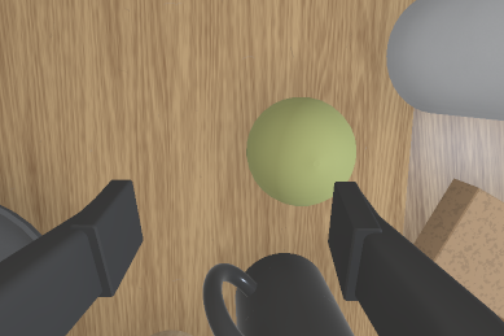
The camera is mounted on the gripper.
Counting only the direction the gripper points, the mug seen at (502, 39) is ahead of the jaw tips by 4.1 centimetres.
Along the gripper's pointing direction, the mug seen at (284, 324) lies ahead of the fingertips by 1.8 centimetres.
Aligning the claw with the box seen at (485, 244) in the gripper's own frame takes 16.1 centimetres right and 8.3 centimetres down.
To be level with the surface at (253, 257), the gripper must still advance 7.7 centimetres.
